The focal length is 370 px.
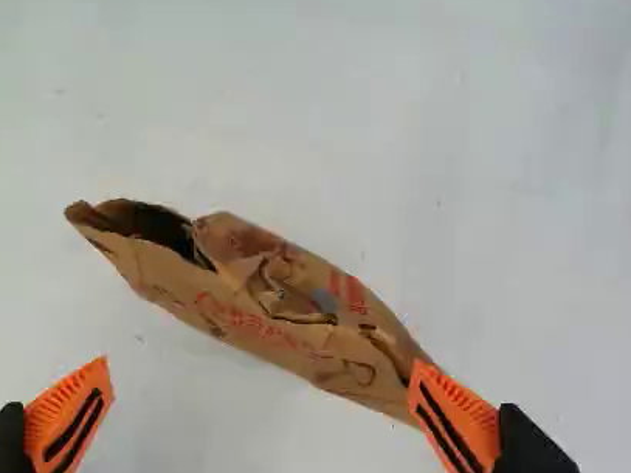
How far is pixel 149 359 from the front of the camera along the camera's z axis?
577mm

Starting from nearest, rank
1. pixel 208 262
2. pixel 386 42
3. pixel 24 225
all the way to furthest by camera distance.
pixel 208 262
pixel 24 225
pixel 386 42

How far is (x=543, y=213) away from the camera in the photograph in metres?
0.70

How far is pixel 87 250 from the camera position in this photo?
56.4cm

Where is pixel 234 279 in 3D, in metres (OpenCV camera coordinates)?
(-0.065, 0.035, 0.290)

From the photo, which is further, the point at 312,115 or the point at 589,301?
the point at 589,301

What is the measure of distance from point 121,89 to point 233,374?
0.50 m

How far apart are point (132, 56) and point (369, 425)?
73.0 centimetres

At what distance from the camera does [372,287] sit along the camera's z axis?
646mm

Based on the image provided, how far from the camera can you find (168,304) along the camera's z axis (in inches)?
17.83

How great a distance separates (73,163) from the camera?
0.56 metres

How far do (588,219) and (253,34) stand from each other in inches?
25.29

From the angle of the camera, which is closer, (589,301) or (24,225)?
(24,225)

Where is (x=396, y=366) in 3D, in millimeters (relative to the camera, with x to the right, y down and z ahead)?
(71, 116, 329)

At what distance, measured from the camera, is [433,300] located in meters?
0.67

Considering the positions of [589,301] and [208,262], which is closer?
[208,262]

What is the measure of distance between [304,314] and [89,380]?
20.0cm

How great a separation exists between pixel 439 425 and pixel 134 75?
0.64 metres

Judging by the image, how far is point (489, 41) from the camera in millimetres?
686

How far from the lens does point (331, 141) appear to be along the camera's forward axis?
637 mm

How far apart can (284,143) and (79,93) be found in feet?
1.08

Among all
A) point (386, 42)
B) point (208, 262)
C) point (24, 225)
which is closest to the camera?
point (208, 262)

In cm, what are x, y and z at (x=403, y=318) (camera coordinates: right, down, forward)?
(15.1, 14.5, 65.7)
